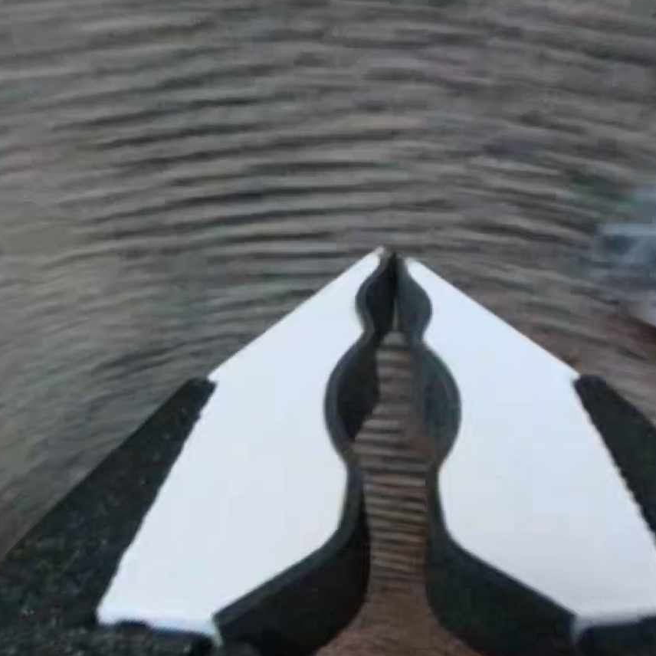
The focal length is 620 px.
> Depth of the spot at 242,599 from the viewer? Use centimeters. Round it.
7 centimeters
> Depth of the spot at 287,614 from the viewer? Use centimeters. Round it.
7 centimeters
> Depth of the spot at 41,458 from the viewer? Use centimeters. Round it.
31 centimeters
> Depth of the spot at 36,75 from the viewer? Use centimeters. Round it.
19 centimeters
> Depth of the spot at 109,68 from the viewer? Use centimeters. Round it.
18 centimeters
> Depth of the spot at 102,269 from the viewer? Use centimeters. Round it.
22 centimeters
